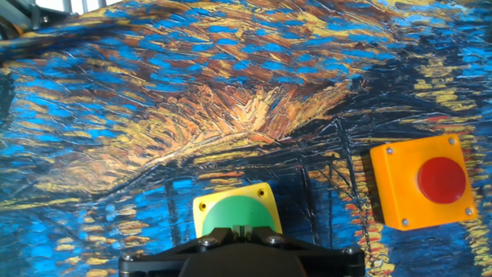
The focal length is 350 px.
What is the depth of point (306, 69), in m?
0.393
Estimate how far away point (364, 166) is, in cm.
37.7
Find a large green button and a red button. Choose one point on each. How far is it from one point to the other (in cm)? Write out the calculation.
Large green button: pixel (231, 211), depth ≈ 28.1 cm
Red button: pixel (425, 183), depth ≈ 28.9 cm
Gap across the image ≈ 16.2 cm
Depth gap = 28.9 − 28.1 = 0.8 cm
Straight-line distance = √(gap across the image² + depth gap²) = √(16.2² + 0.8²) = 16.2 cm
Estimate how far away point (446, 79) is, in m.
0.394
